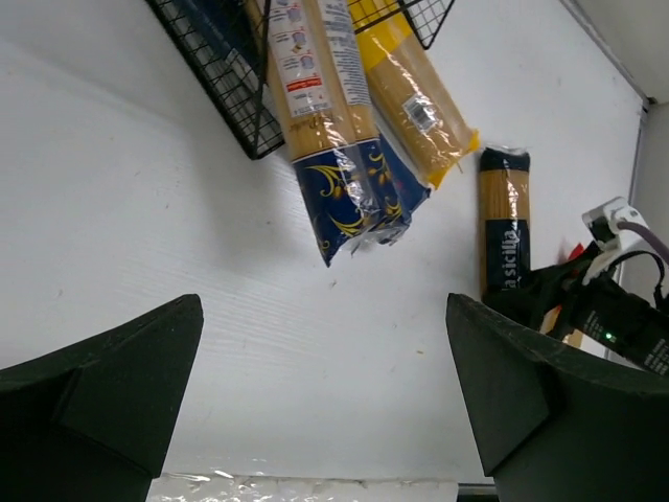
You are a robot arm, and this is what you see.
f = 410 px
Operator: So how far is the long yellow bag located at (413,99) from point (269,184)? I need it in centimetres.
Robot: 17.3 centimetres
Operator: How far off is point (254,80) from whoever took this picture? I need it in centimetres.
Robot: 32.6 centimetres
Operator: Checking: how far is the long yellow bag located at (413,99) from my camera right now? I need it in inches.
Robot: 16.1 inches
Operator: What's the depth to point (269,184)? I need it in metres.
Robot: 0.361 metres
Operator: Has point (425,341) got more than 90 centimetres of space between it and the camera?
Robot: no
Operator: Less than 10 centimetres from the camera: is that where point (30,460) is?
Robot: yes
